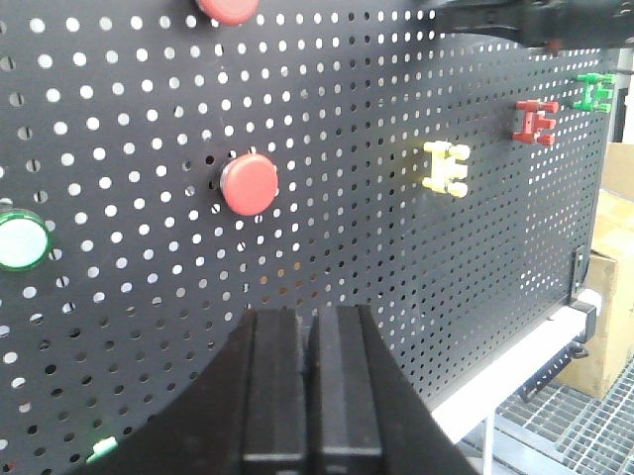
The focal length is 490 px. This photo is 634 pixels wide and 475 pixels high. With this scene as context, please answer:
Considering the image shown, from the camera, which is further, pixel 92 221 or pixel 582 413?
pixel 582 413

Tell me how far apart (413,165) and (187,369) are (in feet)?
0.838

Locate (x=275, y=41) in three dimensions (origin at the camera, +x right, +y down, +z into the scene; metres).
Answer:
(-0.019, -0.113, 0.316)

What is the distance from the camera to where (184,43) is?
0.914ft

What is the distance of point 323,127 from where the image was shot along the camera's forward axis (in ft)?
1.177

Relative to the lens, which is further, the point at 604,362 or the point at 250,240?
the point at 604,362

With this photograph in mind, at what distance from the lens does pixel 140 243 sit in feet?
0.945

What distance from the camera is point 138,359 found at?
0.304m

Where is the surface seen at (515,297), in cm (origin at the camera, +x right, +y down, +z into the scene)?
(27.4, 10.7, 64.1)

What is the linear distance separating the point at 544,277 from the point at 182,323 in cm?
55.3

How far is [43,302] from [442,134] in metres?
0.352

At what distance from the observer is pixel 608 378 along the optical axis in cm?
141.8

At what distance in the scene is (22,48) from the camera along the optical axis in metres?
0.231

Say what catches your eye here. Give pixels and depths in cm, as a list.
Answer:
- red button (249, 183): 29.9 cm

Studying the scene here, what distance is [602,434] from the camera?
131.9 centimetres

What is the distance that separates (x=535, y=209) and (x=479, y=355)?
0.198m

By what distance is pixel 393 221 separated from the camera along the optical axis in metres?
0.438

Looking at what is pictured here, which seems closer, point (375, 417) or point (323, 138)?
point (375, 417)
